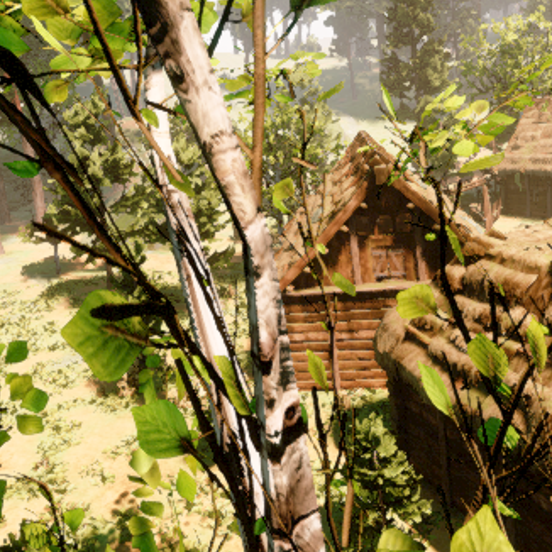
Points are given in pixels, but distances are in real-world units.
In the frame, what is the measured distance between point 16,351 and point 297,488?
14.9ft

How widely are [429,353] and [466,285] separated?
6.10 feet

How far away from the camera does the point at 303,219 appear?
24674mm

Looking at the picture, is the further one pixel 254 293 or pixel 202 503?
pixel 202 503

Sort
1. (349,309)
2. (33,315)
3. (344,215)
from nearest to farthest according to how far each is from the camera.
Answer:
1. (344,215)
2. (349,309)
3. (33,315)

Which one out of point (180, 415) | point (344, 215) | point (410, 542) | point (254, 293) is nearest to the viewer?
point (254, 293)

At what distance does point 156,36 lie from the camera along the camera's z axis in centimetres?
108

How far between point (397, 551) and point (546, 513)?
435 inches

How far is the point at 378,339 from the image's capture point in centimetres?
1502

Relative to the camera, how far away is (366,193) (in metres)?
17.7

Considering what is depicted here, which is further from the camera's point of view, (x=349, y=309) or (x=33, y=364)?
(x=33, y=364)

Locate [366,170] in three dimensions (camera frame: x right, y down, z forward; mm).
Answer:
(2915, -3578, 18088)

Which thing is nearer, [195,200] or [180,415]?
[180,415]

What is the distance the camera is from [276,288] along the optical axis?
136 centimetres

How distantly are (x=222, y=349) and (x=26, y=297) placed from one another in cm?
3485

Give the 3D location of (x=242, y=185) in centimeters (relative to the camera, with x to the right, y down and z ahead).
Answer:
(-8, -21, 123)

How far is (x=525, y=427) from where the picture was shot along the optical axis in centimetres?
1101

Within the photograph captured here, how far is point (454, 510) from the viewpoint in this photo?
1491 centimetres

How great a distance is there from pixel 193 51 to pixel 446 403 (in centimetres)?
165

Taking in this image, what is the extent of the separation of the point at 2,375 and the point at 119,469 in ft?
33.3

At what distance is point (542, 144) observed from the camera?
38.6m

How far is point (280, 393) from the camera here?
1380mm

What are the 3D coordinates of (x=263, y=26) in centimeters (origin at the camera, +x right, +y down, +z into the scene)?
(-3, -60, 125)
